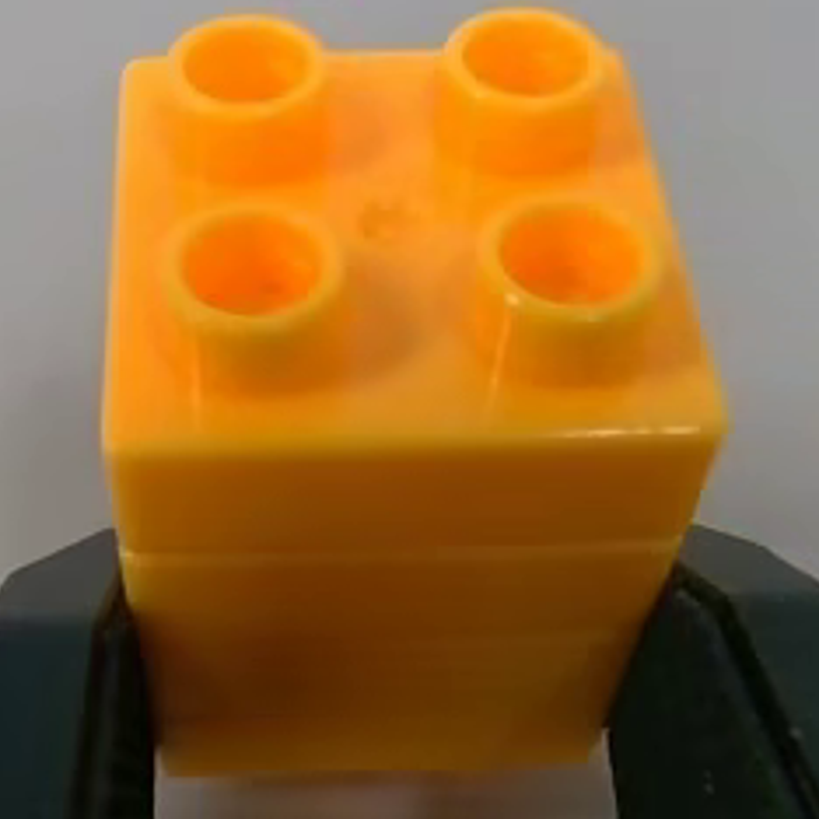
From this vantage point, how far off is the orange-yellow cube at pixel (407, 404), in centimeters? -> 7.2 cm
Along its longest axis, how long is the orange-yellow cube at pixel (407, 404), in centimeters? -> 4.8 cm
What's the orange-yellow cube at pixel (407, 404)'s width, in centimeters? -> 3.2 cm
